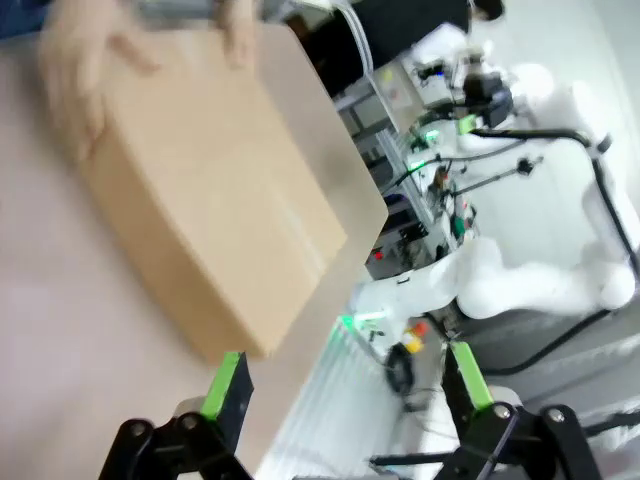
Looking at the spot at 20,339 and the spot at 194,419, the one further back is the spot at 20,339.
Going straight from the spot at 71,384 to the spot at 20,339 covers 6.8 centimeters.
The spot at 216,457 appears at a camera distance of 8.2 centimeters.
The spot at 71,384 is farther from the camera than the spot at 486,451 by 20.9 centimeters.
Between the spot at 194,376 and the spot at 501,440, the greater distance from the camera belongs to the spot at 194,376.
